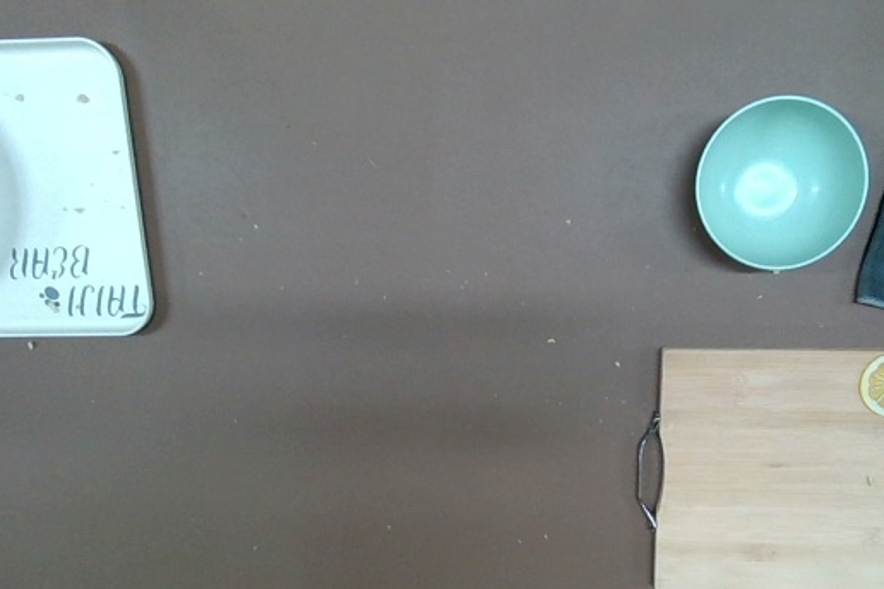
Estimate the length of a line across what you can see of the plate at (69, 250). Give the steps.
Physical size ≈ 26.9 cm
Edges: (72, 38), (72, 334)
Apparent size = 334 - 38 = 296 px
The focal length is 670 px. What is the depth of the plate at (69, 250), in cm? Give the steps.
Distance from the camera = focal length * physical size / apparent size = 670 * 26.9 / 296 = 60.9 cm
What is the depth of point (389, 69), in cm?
57.1
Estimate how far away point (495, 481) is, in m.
0.638
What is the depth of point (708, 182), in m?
0.547
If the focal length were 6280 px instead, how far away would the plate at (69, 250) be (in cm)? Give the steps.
Distance from the camera = focal length * physical size / apparent size = 6280 * 26.9 / 296 = 570.7 cm
